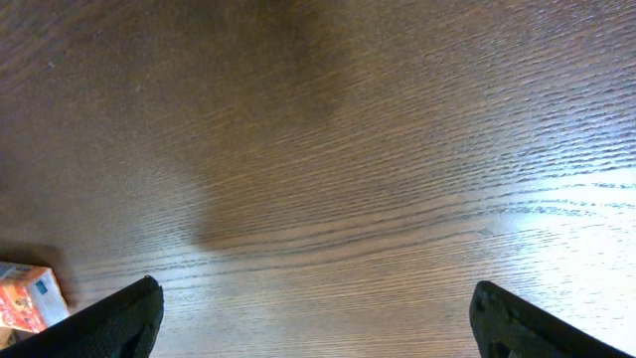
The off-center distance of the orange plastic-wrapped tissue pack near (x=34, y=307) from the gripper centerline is 227 mm to the left.
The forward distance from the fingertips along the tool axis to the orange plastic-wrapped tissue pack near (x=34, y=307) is 118 mm.
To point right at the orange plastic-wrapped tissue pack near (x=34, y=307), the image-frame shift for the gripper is down.
